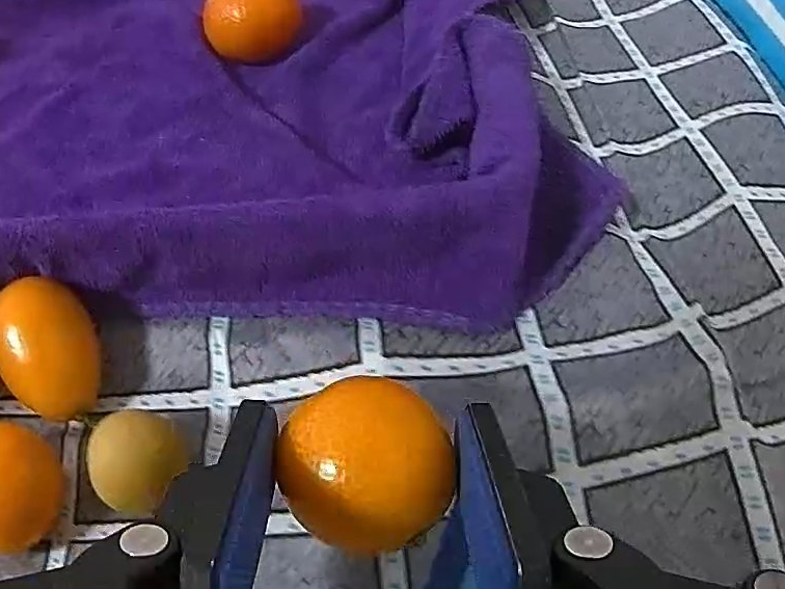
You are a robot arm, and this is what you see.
(1) If you index the photo as a matrix with rows counted from the top, does the large orange at (x=362, y=462) sit in an earlier row than the small orange at (x=252, y=12)?
Solution: no
(2) In a nearest-first ordering of the large orange at (x=362, y=462) and the small orange at (x=252, y=12) by distance from the camera, would placing the small orange at (x=252, y=12) second be wrong or correct?
Solution: correct
(3) Which of the large orange at (x=362, y=462) or the small orange at (x=252, y=12) could the wrist camera touch with a longer straight move?
Solution: the small orange
(4) Sweeping a ruler's edge top-to-bottom across the picture, which object does it meet first, the large orange at (x=362, y=462) or the small orange at (x=252, y=12)?
Solution: the small orange
(5) The small orange at (x=252, y=12) would end up on which side, right or left, if the picture were turned through 360°?
Solution: left
